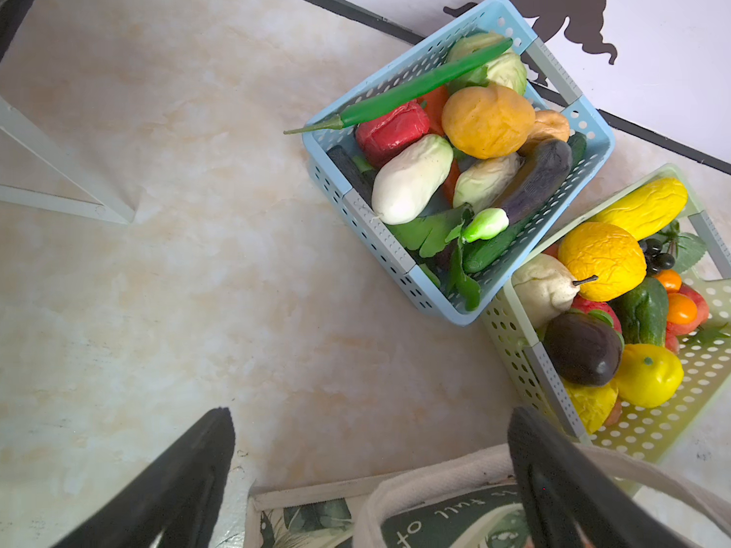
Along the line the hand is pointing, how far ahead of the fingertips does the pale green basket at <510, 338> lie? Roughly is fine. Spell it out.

eighteen centimetres

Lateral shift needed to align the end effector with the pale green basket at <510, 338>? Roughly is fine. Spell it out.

fourteen centimetres right

